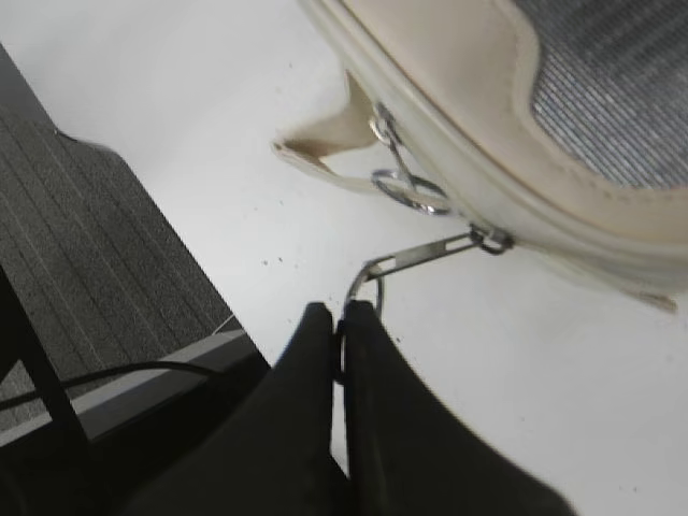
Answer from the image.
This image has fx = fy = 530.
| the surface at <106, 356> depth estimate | 117.5cm |
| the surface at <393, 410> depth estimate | 7.8cm |
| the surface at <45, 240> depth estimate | 126.3cm |
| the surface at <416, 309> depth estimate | 23.9cm |
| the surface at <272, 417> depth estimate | 7.6cm |
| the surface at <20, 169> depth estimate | 130.9cm |
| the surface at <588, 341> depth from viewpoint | 21.4cm |
